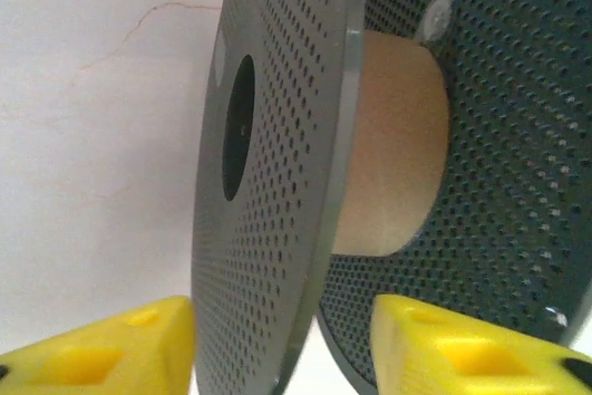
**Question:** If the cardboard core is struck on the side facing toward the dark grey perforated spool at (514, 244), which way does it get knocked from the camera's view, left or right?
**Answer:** Left

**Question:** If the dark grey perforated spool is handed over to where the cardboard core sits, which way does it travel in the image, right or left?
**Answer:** Left

